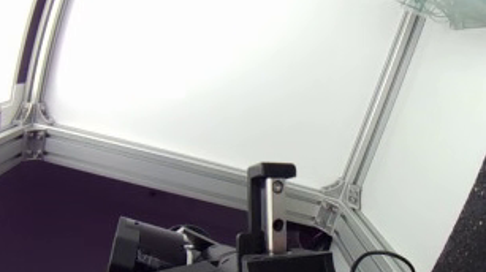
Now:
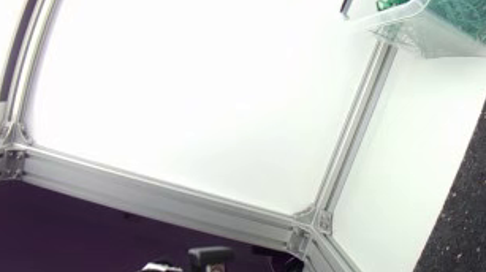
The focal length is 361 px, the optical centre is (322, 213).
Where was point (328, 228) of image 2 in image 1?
[357, 202]
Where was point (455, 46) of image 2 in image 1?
[485, 16]
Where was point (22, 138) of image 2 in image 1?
[43, 118]
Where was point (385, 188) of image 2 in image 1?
[415, 162]
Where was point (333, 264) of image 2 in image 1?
[362, 239]
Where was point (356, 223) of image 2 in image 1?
[386, 197]
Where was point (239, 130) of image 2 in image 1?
[265, 103]
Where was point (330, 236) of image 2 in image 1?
[358, 210]
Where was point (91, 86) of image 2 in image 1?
[112, 63]
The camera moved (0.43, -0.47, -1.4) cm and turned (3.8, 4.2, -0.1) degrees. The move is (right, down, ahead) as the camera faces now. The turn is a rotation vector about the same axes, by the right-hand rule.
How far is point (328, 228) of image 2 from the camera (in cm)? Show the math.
Same point in image 1: (357, 202)
Lens distortion: small
Without the rotation = (357, 202) rotated by (-3.8, -4.2, 0.1) degrees = (330, 226)
Parallax in x = 330 - 328 = 2 px, too small to triangulate
Estimated depth ≈ 81.5 cm
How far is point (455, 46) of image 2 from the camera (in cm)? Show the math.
Same point in image 1: (485, 16)
Lens distortion: too large to triangulate
Estimated depth ≈ 48.5 cm
